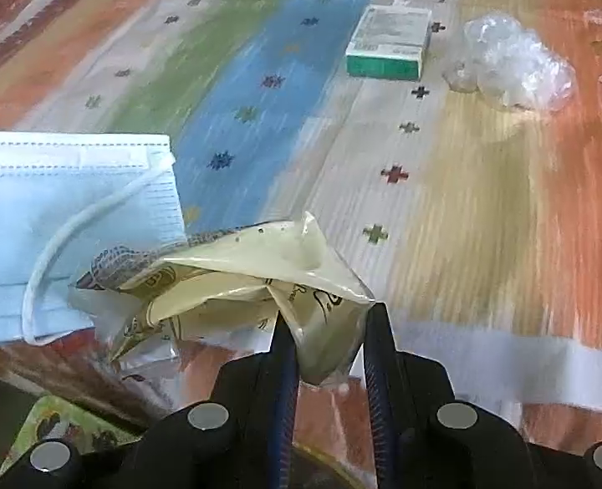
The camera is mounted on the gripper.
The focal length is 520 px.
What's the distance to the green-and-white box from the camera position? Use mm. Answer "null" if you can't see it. around 444 millimeters
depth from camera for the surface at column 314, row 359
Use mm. around 116 millimeters
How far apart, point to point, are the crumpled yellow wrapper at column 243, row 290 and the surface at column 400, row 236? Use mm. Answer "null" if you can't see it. around 230 millimeters
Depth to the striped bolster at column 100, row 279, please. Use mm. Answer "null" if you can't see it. null
